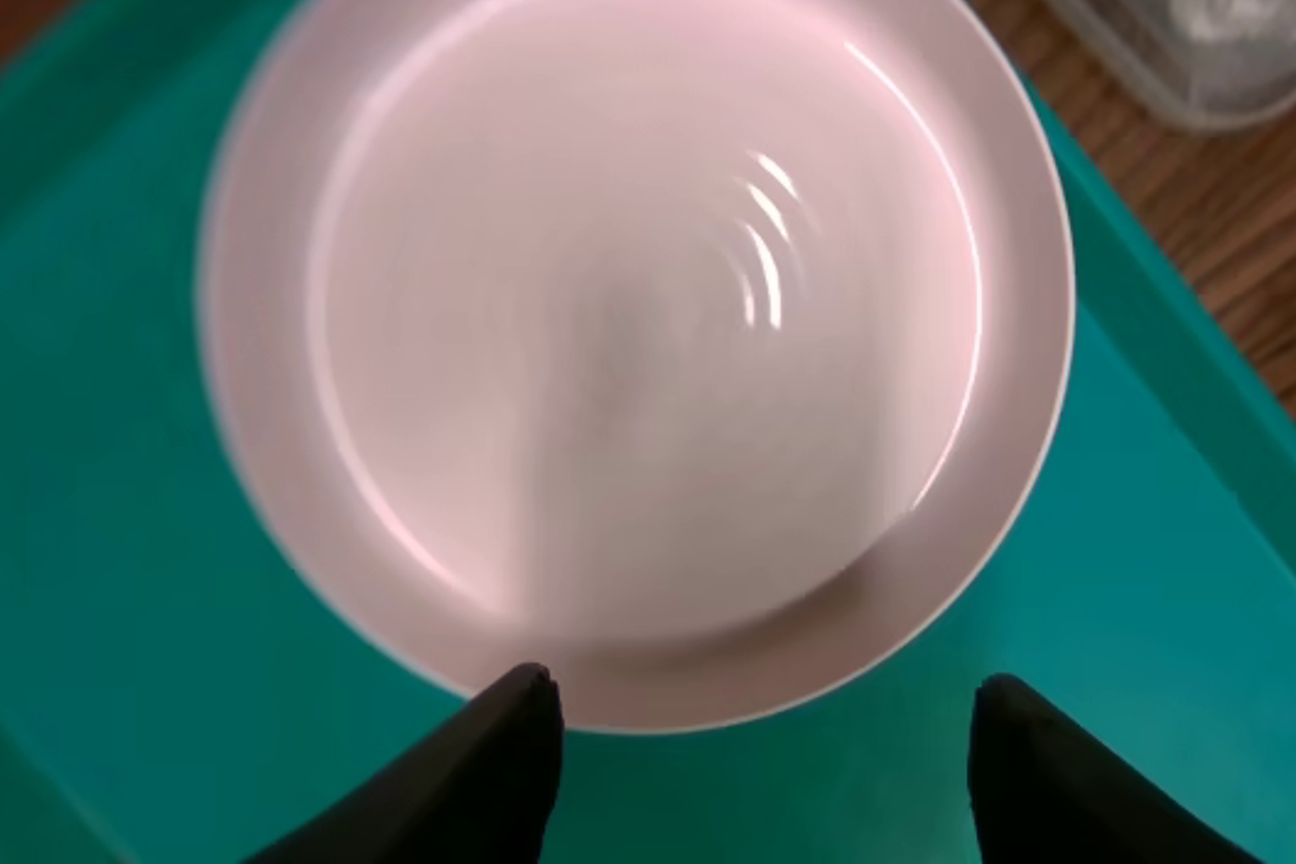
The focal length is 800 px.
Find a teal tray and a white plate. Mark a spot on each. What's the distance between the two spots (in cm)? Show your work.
Teal tray: pixel (1199, 597), depth ≈ 19.4 cm
White plate: pixel (636, 246), depth ≈ 18.3 cm
Difference in the image plane ≈ 15.9 cm
Depth difference = 19.4 − 18.3 = 1.1 cm
Distance = √(difference in the image plane² + depth difference²) = √(15.9² + 1.1²) = 15.9 cm
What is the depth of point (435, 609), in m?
0.183
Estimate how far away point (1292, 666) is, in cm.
19.5
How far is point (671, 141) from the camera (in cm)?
17.9
